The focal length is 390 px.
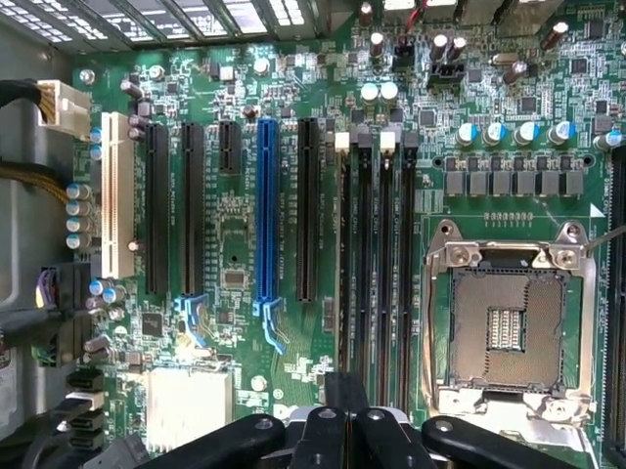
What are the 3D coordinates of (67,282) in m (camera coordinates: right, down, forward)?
(-0.129, 0.023, 0.201)

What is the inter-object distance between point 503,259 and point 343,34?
0.14 metres

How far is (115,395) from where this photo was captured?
0.22 m

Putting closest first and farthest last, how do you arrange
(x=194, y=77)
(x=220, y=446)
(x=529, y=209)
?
(x=220, y=446) < (x=529, y=209) < (x=194, y=77)

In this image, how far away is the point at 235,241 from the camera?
0.20m

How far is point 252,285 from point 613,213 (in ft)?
0.57

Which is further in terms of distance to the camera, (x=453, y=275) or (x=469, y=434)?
(x=453, y=275)

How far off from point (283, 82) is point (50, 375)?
0.20 metres

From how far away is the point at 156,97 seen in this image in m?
0.21

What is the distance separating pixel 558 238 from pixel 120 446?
22.0 cm

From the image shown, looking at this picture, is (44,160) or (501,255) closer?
(501,255)

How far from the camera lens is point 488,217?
0.603ft

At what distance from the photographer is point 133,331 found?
21.4 centimetres

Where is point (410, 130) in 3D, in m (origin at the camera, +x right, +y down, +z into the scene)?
(0.048, -0.053, 0.189)

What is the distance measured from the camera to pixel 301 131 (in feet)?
0.61

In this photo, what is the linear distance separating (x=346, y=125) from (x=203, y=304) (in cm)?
11.9

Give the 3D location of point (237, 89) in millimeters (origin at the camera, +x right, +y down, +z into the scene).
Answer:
(-39, -79, 202)

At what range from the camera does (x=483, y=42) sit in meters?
0.18

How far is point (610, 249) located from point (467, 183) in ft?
0.23

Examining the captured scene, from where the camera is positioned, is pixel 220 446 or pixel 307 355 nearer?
pixel 220 446

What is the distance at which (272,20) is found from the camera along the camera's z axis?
179 millimetres

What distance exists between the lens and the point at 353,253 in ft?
0.63

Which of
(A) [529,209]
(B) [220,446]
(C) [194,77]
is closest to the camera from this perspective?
(B) [220,446]
